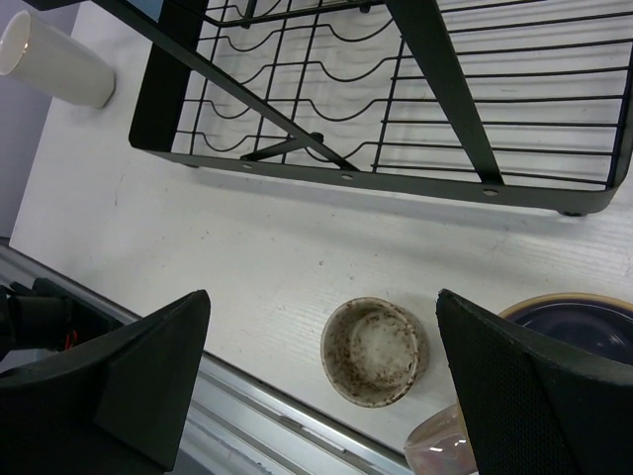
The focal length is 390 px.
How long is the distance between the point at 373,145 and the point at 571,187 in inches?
5.76

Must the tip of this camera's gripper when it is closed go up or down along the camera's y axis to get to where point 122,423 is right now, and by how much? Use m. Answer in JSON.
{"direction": "down", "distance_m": 0.023}

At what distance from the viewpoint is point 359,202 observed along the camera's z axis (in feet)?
1.066

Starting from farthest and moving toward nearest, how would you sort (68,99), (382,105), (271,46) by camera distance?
(68,99) → (271,46) → (382,105)

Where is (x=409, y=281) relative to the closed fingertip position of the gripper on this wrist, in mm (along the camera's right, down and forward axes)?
(66, 10, 143)

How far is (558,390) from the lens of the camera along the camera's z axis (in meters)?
0.072

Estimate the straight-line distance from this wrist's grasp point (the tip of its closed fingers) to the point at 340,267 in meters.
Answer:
0.175

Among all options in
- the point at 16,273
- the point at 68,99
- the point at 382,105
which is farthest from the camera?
the point at 16,273

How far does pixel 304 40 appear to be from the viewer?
37.7 cm

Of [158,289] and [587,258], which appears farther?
[158,289]

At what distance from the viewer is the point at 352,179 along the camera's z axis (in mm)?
278

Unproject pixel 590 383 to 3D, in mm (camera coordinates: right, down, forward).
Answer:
(45, 24, 65)

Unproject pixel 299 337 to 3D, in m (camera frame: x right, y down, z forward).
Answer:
(-0.022, 0.080, 0.332)

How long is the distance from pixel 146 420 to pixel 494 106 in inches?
11.17

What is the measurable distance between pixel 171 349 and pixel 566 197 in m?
0.206

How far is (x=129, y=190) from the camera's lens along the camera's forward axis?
489mm

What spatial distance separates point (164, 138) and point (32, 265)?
33.8 centimetres

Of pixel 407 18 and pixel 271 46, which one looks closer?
pixel 407 18

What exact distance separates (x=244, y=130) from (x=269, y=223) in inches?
4.22

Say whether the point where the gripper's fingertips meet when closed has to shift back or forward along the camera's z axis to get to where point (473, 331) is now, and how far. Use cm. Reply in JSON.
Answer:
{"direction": "back", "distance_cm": 3.5}

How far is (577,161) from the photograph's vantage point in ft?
0.807

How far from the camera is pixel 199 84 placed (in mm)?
446

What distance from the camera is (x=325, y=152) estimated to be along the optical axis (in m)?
0.239

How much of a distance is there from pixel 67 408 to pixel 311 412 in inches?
10.59

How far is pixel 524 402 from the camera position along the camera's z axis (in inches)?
3.32

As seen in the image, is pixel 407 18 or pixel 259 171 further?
pixel 259 171

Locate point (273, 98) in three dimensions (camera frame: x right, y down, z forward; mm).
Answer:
(-51, -144, 386)
